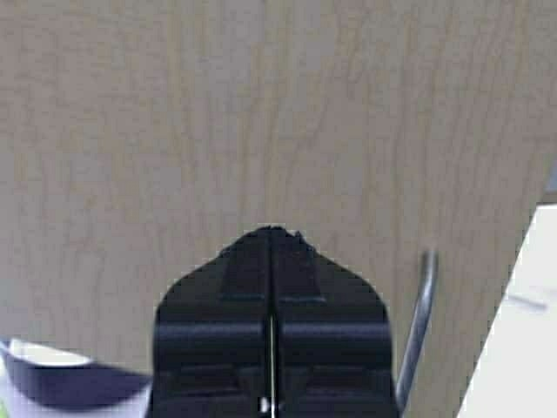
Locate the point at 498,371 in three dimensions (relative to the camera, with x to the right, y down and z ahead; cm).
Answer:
(30.9, 20.9, 80.7)

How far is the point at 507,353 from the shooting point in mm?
835

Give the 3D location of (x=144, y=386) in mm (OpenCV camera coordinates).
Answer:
(-174, 214, 754)

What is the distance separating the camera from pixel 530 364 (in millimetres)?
819

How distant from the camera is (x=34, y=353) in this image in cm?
79.6

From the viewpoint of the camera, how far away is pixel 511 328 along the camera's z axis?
0.875m

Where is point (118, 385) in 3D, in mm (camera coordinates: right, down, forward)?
(-197, 203, 718)

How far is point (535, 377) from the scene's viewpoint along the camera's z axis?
0.801m

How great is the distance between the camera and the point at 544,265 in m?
1.002

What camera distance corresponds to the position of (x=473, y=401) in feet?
2.501

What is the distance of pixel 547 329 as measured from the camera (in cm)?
87.6

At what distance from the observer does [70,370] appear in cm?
67.3
